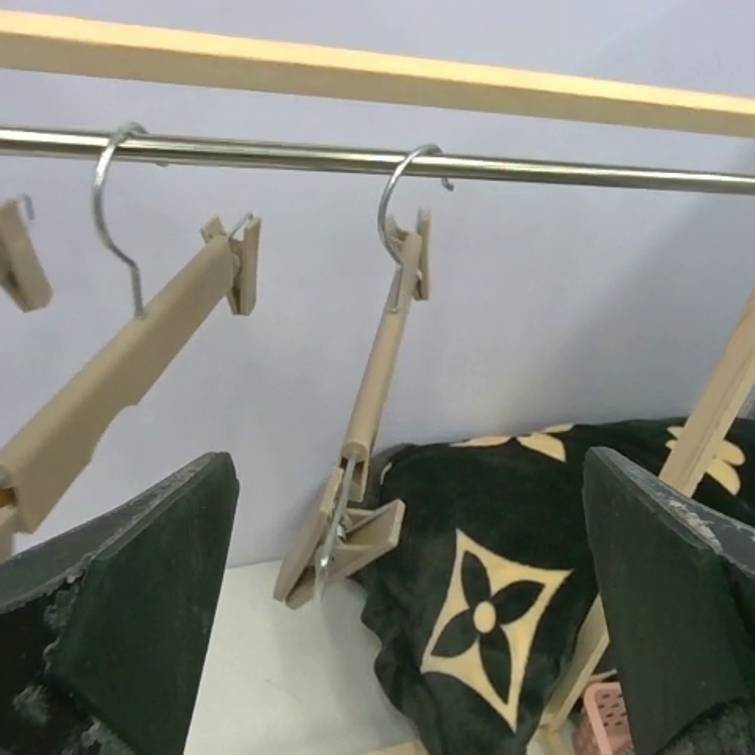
Q1. What is the lateral distance, with direction, from the gripper tips to the metal hook located at x=117, y=137?
[a] right: 3.9 inches
[b] left: 3.9 inches
A1. [b]

Q2. How far is the metal hook located at x=117, y=137 in front of your fingers, counting only the direction they point?
[a] 5.1 inches
[b] 1.4 inches
[c] 2.7 inches
A2. [a]

